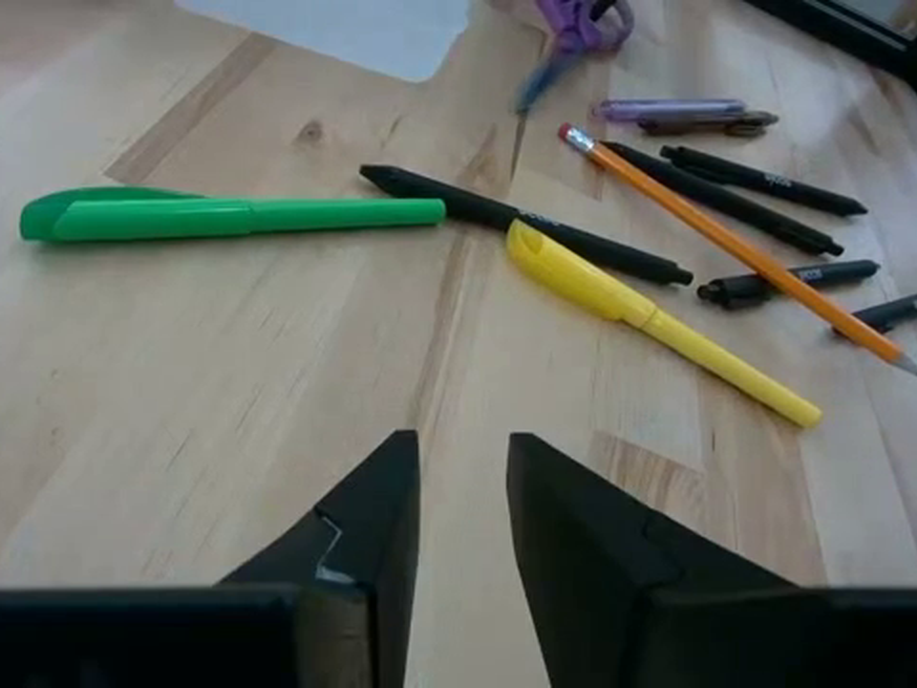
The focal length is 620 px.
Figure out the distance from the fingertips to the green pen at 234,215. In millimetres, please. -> 126 millimetres
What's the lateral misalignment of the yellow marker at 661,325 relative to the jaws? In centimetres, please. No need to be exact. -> right 9 centimetres
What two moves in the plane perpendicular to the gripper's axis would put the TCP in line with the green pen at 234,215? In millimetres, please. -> left 66 millimetres, up 29 millimetres
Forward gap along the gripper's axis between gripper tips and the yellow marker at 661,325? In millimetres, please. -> 128 millimetres
